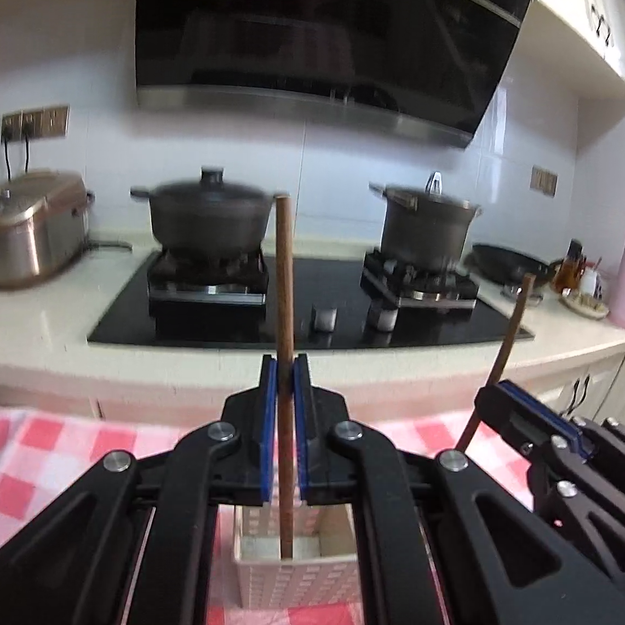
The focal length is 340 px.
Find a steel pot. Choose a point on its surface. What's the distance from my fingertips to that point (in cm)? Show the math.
Where the fingertips would meet: pixel (284, 371), depth ≈ 13.1 cm
Steel pot: pixel (208, 217), depth ≈ 53.2 cm
Ahead = object depth − fingertip depth = 53.2 − 13.1 = 40.1 cm
Right of the fingertips ≈ -12.3 cm
Down from the fingertips ≈ -14.0 cm
Total distance = √(ahead² + right² + down²) = √(40.1² + (-12.3)² + (-14.0)²) = 44.2 cm
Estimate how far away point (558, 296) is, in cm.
83.2
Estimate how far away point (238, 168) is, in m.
0.87
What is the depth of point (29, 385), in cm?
34.3
